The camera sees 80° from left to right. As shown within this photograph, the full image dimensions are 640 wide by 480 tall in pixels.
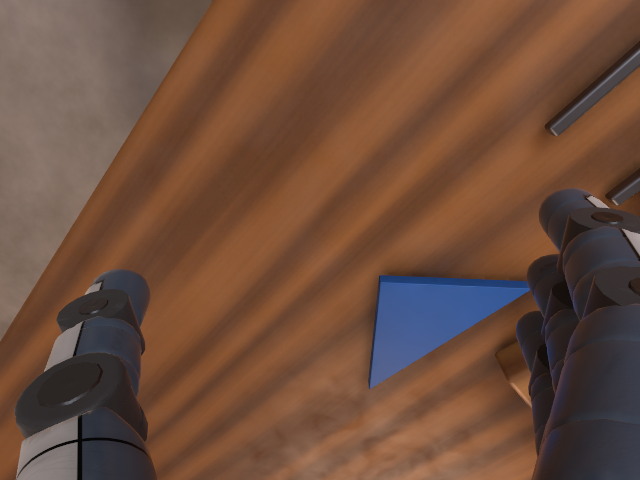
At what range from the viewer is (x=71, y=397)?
0.080 m

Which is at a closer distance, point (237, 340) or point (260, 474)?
point (237, 340)

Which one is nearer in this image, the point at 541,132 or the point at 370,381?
the point at 541,132

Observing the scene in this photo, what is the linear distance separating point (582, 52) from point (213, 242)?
9.35 inches

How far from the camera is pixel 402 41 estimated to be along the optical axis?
0.199 meters

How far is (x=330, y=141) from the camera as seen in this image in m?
0.224

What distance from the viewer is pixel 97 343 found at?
98 mm

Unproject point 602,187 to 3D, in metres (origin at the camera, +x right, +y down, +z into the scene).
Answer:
(0.169, -0.031, 0.228)

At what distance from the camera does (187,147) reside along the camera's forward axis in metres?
0.229

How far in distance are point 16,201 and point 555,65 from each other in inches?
53.74

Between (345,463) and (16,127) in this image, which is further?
(16,127)

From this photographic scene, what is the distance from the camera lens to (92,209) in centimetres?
25.1

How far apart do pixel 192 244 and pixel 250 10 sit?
14.6cm

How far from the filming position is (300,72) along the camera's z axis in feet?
0.682

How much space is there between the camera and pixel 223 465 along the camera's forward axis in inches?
14.39

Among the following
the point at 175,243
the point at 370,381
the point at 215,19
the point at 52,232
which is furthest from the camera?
the point at 52,232

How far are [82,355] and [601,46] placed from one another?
0.853 feet

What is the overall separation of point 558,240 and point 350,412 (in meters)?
0.267

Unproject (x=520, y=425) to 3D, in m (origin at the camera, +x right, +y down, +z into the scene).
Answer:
(0.169, 0.156, 0.322)

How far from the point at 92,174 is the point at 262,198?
40.68 inches

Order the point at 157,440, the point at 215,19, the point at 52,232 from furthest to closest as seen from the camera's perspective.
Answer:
the point at 52,232
the point at 157,440
the point at 215,19

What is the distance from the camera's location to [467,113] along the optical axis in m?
0.213

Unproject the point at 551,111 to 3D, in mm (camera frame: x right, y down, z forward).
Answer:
(128, -71, 211)
